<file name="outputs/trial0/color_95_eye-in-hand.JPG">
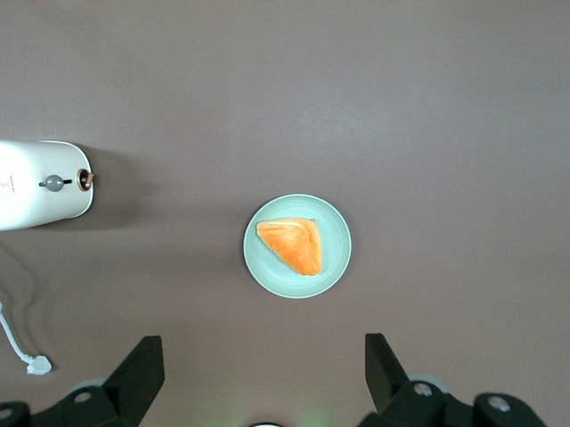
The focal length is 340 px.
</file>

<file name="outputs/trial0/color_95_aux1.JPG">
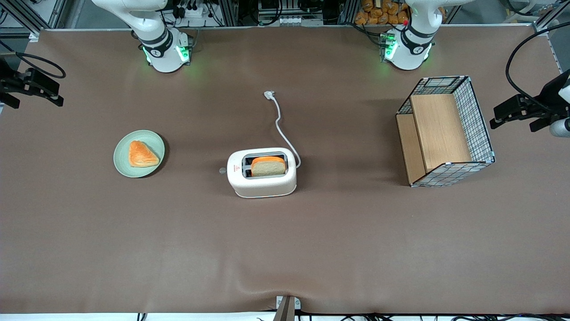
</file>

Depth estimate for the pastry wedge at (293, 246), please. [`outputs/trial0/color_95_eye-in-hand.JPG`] 24.4 inches from the camera.
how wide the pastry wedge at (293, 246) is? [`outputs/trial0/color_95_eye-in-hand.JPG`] Best guess: 4.0 inches.
